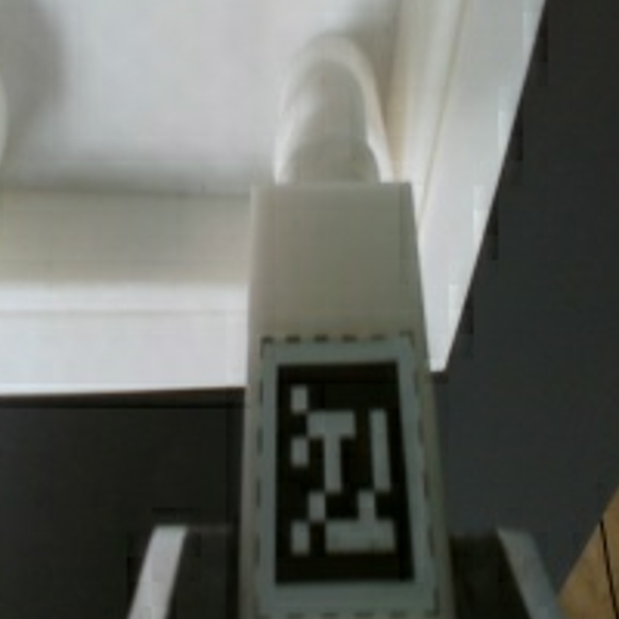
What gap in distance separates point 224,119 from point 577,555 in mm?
275

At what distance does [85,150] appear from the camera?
6.15 inches

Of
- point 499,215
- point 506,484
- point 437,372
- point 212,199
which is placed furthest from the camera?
point 506,484

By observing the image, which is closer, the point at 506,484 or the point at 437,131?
the point at 437,131

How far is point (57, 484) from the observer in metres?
0.227

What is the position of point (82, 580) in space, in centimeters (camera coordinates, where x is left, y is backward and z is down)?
(12.1, -26.2, 8.1)

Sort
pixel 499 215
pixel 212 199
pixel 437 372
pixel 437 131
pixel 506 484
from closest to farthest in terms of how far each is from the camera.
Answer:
pixel 437 131 → pixel 212 199 → pixel 499 215 → pixel 437 372 → pixel 506 484

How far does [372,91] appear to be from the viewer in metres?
0.146

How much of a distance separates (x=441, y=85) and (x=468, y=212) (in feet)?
0.090

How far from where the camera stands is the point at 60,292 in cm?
14.9

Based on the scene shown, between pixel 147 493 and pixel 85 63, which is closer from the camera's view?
pixel 85 63

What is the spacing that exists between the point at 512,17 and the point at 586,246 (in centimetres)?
10.0

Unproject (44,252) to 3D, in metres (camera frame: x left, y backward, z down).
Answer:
(0.081, -0.150, -0.010)

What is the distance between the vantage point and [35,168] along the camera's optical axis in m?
0.157

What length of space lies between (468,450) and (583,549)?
115 mm

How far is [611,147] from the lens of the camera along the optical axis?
0.592 feet

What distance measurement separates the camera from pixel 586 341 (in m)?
0.225

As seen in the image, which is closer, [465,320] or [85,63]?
[85,63]

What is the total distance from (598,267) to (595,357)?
3.5 centimetres

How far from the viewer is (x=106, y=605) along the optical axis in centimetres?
27.5

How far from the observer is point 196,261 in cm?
15.4

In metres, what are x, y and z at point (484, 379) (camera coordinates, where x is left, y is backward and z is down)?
(-0.081, -0.227, 0.018)

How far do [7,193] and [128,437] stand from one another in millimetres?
83
